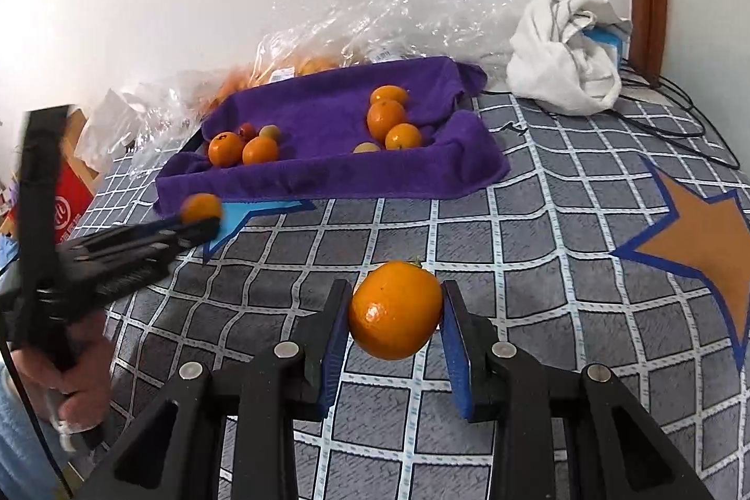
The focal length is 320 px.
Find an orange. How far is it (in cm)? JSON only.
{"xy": [395, 308], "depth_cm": 9.8}
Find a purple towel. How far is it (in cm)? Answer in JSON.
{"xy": [320, 110], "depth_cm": 38.5}
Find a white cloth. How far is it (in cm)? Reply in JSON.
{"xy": [569, 73], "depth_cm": 26.0}
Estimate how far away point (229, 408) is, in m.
0.061
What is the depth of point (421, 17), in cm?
42.0
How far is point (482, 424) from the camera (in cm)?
12.2
